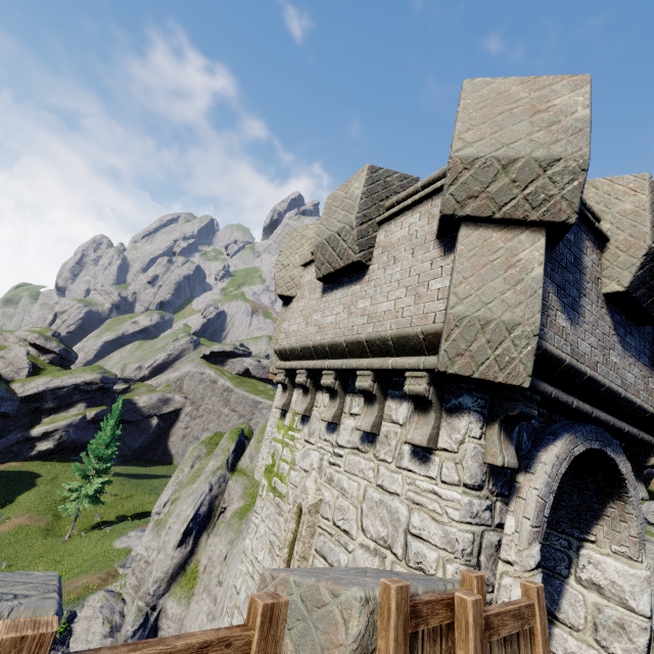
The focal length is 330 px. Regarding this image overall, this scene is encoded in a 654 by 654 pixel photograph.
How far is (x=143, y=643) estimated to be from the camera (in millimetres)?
1288

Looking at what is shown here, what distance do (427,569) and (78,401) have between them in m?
58.0

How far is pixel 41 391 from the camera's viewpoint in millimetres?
44406

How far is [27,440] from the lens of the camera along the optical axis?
42.9m

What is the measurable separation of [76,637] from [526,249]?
2233cm

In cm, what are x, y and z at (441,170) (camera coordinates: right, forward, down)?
(165, 469, -225)

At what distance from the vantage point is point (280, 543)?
5734 millimetres

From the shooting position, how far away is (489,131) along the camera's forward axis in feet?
12.1

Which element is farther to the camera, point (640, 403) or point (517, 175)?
point (640, 403)

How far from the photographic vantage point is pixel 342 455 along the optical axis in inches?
202

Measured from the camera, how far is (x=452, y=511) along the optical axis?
11.2ft

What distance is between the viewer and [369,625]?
217 cm

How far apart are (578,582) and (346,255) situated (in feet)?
21.4

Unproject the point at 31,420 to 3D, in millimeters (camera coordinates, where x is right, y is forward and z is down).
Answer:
(-40230, 44469, 12715)

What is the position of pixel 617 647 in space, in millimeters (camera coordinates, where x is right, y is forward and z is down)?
(4213, 4738, 4642)

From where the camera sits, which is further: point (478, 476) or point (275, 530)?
point (275, 530)

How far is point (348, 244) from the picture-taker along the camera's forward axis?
5449 mm

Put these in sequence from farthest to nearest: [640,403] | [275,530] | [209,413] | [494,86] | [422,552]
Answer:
1. [209,413]
2. [275,530]
3. [640,403]
4. [494,86]
5. [422,552]

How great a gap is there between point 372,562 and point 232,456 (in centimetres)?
2056

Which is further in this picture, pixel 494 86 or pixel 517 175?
pixel 494 86

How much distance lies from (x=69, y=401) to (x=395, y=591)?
2310 inches

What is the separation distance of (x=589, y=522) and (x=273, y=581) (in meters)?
5.50

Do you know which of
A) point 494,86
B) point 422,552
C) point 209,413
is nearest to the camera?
point 422,552
